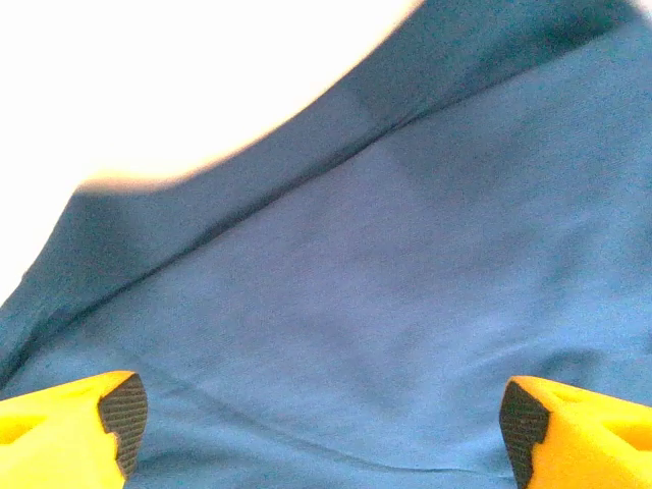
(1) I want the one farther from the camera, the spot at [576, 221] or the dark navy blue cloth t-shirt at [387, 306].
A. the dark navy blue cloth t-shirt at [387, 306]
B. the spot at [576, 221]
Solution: B. the spot at [576, 221]
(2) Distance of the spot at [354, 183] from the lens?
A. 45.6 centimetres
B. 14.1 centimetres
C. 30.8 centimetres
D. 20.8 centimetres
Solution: B. 14.1 centimetres
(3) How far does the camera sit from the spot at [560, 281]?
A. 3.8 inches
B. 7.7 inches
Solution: B. 7.7 inches
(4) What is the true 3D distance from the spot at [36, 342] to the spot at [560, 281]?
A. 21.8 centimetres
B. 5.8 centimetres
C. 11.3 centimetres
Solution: A. 21.8 centimetres
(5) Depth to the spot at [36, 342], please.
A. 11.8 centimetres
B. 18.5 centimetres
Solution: A. 11.8 centimetres
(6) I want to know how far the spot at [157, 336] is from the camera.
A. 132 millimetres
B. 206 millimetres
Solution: A. 132 millimetres
